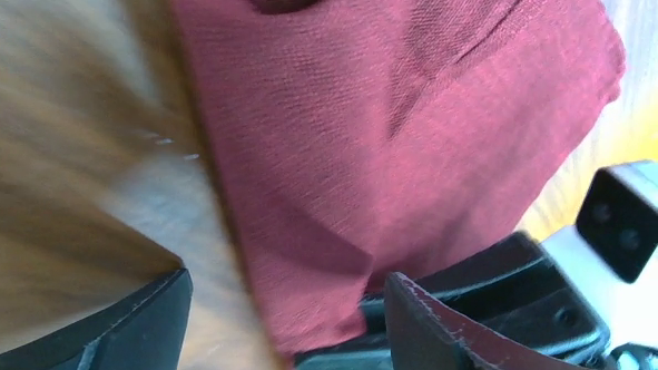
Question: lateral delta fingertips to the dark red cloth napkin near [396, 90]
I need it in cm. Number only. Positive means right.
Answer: 4.0

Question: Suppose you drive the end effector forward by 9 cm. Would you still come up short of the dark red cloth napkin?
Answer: No.

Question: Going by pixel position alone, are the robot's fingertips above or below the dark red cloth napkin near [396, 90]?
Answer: Below.

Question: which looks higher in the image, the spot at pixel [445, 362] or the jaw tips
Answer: The jaw tips.

